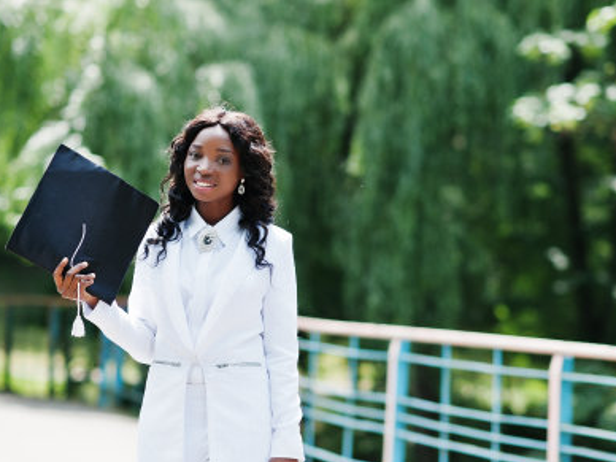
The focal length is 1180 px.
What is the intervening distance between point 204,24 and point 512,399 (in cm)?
729

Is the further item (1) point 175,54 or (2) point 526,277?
(2) point 526,277

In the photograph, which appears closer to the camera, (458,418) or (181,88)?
(181,88)

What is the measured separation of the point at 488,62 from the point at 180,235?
27.3 ft

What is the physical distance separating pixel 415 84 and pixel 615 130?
72.6 inches

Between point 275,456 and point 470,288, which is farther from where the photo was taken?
point 470,288

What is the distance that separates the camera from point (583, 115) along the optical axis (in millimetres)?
9913

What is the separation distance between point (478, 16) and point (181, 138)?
8.14 meters

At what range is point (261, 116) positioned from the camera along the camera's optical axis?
1092 centimetres

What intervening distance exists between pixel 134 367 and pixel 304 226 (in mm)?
2595

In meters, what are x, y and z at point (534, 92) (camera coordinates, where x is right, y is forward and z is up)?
(2.12, 11.03, 1.30)

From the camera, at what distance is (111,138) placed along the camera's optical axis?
10.5 m

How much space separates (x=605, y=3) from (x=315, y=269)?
392cm

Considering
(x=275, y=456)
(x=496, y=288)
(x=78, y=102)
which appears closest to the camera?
(x=275, y=456)

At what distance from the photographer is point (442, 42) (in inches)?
426

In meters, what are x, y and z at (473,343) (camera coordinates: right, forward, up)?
(0.89, 6.30, -0.60)

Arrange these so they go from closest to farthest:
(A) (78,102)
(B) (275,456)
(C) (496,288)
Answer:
(B) (275,456) → (A) (78,102) → (C) (496,288)

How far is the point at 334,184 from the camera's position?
11832 millimetres

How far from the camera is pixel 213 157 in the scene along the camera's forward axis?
2980 millimetres

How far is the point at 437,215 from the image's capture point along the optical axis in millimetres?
11002

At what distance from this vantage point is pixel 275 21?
11680 millimetres

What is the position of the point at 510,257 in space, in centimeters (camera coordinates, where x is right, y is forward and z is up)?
(224, 1303, -30)

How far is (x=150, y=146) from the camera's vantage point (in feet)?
34.4
